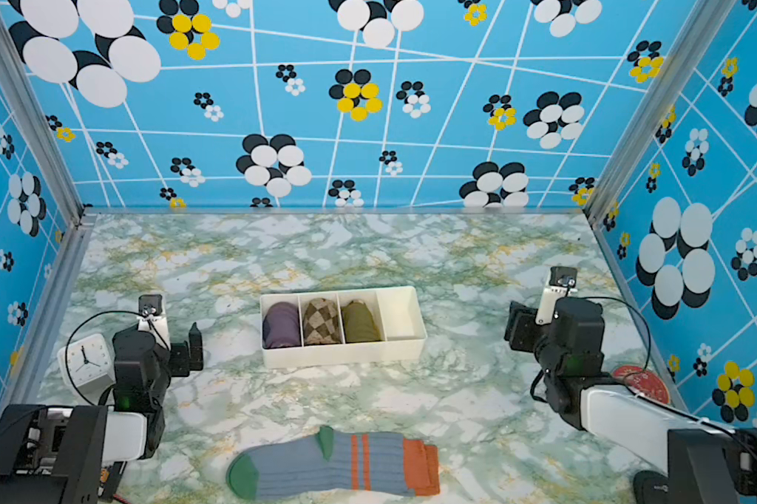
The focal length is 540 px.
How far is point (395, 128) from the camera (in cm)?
110.7
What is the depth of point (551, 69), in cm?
99.5
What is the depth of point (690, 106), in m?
0.966
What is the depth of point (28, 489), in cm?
46.2
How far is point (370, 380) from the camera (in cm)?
96.2
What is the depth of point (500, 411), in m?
0.922
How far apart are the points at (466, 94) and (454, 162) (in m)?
0.170
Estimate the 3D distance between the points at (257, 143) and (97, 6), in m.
0.386
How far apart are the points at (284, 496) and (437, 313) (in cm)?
44.6
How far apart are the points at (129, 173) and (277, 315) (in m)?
0.474
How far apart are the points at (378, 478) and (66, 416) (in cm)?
51.0
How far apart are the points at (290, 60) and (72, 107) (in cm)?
43.7
